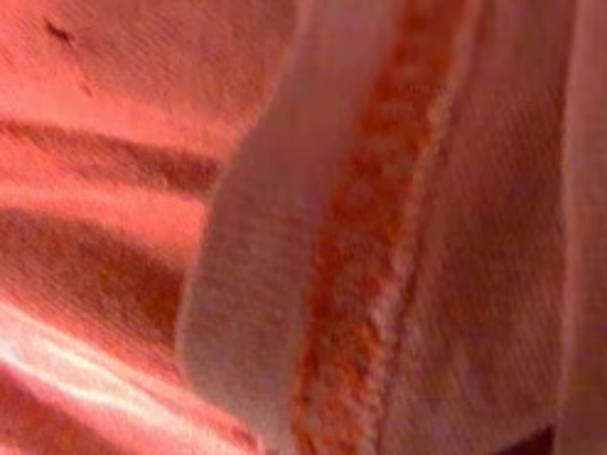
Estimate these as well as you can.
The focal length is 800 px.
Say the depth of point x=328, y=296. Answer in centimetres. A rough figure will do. Approx. 9 centimetres
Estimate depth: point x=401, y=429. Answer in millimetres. Approx. 90 millimetres
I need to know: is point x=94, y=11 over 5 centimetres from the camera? Yes
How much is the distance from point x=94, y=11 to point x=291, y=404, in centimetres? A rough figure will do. Approx. 5 centimetres
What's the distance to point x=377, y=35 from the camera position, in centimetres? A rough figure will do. Approx. 7 centimetres
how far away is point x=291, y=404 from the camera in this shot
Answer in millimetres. Approx. 95 millimetres
